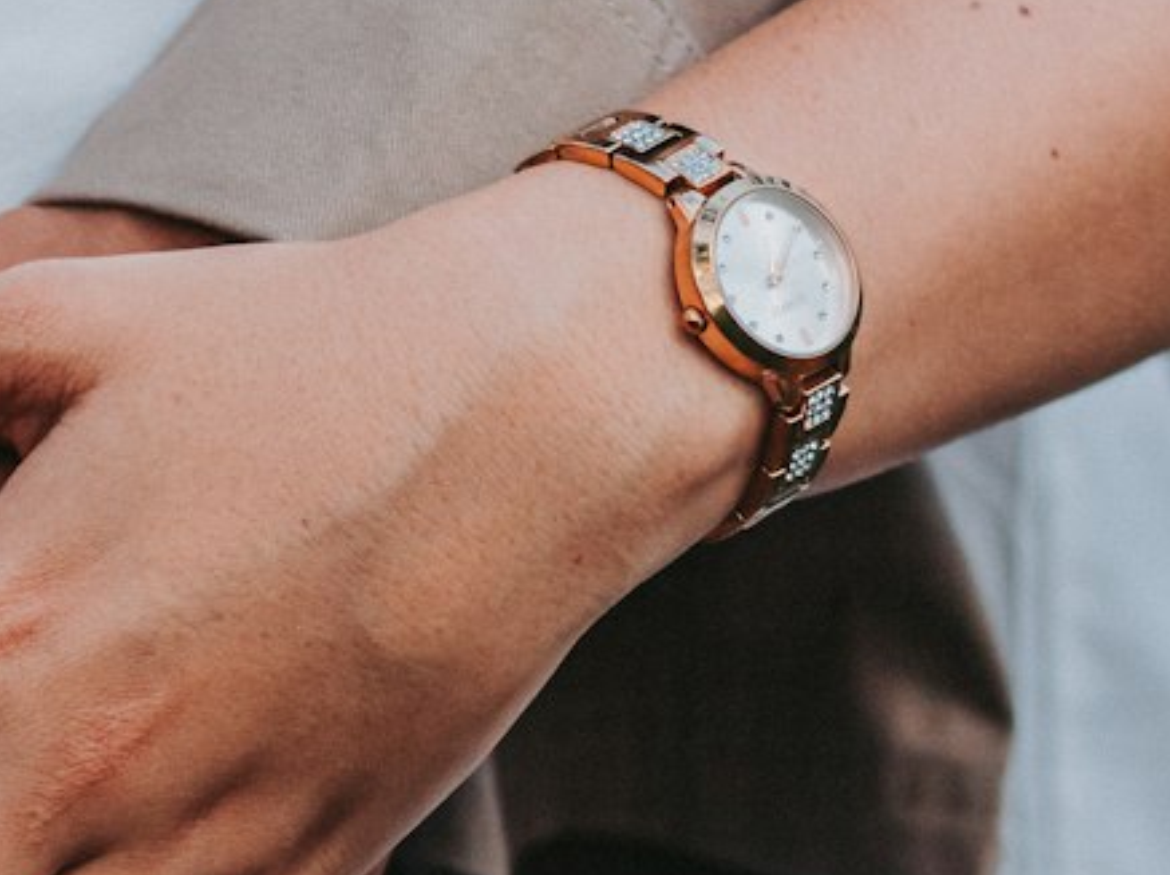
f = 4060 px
**Before the grasp: does the wristwatch fit within a 0.06 meters grip aperture?
[A] Yes [B] No**
A

**At what distance from the camera does the wristwatch appear?
[A] 0.82 meters [B] 0.55 meters**
B

